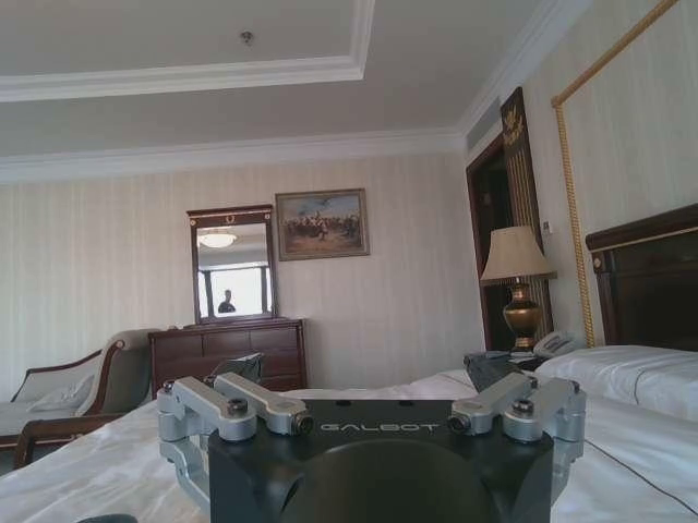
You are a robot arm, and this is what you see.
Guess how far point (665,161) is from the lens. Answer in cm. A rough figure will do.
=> about 161 cm
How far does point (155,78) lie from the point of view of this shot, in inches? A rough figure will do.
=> about 109 in
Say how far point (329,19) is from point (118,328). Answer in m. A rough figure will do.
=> about 2.89 m
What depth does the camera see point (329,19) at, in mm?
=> about 2441 mm
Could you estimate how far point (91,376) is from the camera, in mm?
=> about 2899 mm
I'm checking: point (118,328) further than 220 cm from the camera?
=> yes
